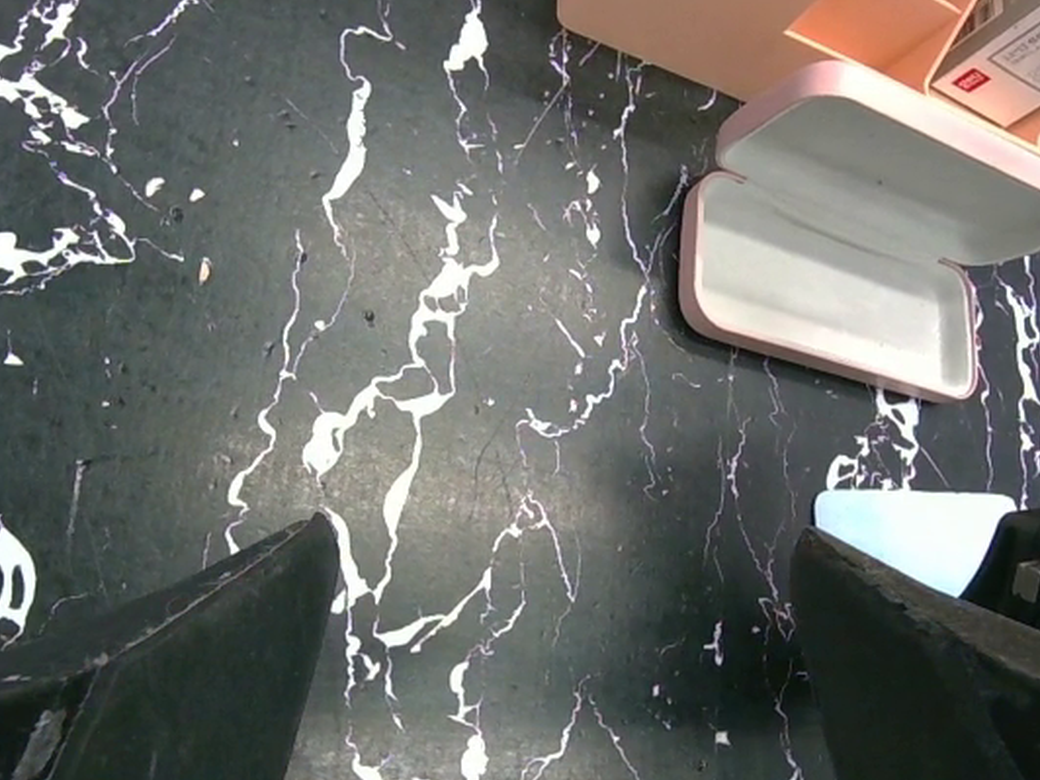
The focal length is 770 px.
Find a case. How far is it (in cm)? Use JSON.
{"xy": [841, 217], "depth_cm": 33.5}
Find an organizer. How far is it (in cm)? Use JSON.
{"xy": [736, 32], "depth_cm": 30.5}
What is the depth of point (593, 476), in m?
0.28
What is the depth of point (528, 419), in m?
0.27
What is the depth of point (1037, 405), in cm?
40.4
